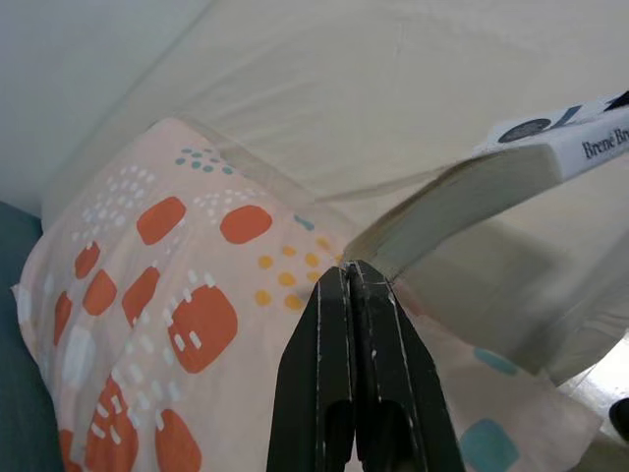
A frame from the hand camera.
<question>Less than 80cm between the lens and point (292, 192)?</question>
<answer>yes</answer>
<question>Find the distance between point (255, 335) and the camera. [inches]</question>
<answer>12.5in</answer>
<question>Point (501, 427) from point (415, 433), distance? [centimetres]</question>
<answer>26.3cm</answer>
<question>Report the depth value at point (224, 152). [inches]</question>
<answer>24.7in</answer>
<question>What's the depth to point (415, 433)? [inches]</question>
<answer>2.5in</answer>
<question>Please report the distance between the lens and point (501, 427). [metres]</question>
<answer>0.278m</answer>
